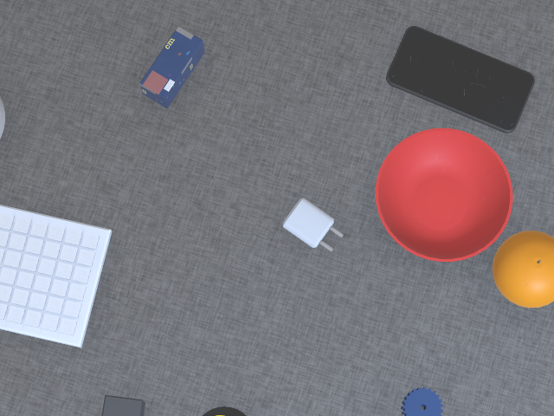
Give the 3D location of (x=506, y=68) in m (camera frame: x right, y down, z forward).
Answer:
(0.255, -0.154, 1.478)

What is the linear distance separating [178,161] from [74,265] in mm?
161

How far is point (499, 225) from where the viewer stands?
1407 millimetres

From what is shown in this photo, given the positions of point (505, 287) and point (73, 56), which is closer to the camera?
point (505, 287)

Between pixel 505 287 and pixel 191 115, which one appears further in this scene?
pixel 191 115

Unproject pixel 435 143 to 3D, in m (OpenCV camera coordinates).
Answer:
(0.172, -0.070, 1.441)

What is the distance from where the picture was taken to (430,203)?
4.750 ft

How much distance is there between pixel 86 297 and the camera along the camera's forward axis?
141.5 centimetres

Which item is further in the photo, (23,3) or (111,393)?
(23,3)

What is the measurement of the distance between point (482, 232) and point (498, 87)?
16.9 cm

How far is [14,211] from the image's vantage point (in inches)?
56.56

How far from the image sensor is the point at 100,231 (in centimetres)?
143.1

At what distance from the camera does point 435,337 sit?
1.419 metres

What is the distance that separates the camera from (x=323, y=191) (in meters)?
1.455

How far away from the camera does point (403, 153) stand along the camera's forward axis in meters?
1.435

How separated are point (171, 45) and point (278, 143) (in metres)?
0.158

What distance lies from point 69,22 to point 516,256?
561 mm
